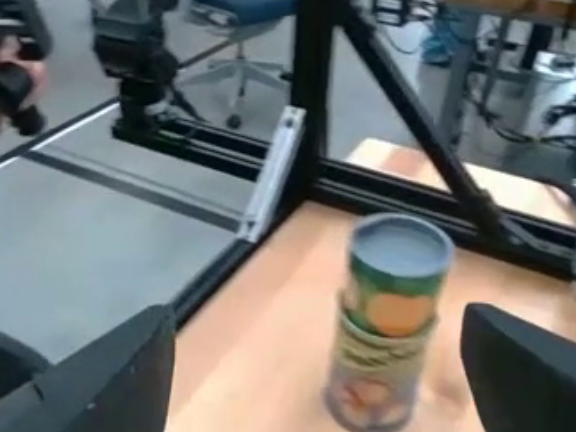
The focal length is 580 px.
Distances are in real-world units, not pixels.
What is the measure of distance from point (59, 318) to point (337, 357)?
1.490 meters

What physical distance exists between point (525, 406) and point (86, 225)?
84.69 inches

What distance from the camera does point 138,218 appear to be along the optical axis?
214.0 cm

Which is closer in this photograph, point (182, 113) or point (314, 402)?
point (314, 402)

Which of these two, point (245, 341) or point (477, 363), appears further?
point (245, 341)

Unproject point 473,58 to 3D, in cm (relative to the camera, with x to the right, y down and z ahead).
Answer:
(60.6, -51.5, 191.0)

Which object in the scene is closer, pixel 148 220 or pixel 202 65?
pixel 148 220

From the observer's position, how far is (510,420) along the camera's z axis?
8.9 centimetres

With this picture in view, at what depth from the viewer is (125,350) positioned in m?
0.078

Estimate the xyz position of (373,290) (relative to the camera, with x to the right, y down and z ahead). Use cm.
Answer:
(5.2, 4.5, 35.1)

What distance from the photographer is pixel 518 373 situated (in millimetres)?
86

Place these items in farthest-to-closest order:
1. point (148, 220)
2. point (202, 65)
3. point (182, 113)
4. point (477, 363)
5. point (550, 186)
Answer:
point (202, 65) → point (148, 220) → point (182, 113) → point (550, 186) → point (477, 363)

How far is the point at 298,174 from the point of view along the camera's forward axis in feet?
2.171

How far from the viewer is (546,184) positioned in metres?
0.732

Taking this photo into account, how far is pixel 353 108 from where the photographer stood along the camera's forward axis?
2609mm

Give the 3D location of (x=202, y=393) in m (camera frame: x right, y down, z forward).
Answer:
(-0.067, 0.139, 0.443)

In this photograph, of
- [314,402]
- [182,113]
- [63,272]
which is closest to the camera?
[314,402]

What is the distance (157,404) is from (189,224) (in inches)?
80.99

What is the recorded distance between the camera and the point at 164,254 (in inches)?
77.14

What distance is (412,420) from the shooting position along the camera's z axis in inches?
16.93

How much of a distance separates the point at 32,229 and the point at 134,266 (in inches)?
18.60

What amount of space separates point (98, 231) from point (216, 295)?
5.418 ft

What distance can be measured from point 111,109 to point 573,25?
2.215 m
